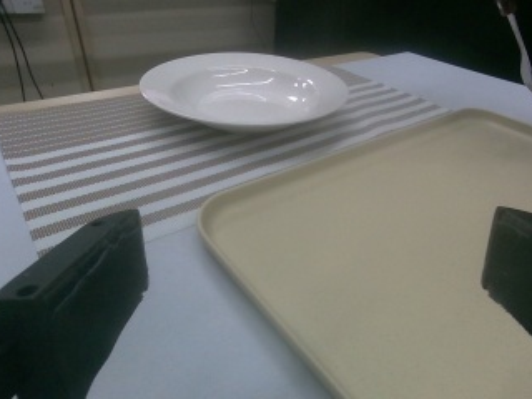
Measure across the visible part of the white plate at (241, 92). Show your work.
Actual span ≈ 20.1 cm
Opposite edges: (143, 93), (346, 93)
Span in the image = 346 - 143 = 203 px
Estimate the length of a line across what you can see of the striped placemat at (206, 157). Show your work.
Actual span ≈ 35.2 cm
Opposite edges: (13, 187), (396, 129)
Span in the image = √((396 - 13)² + (187 - 129)²) = 387 px
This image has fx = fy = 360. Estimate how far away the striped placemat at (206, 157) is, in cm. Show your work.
Depth = focal length · actual span / span in the image = 360 · 35.2 / 387 = 32.7 cm
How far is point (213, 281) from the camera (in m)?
0.205
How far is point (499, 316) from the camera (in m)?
0.195
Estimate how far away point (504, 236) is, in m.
0.083
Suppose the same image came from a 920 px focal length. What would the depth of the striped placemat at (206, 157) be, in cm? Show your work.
Depth = focal length · actual span / span in the image = 920 · 35.2 / 387 = 83.7 cm
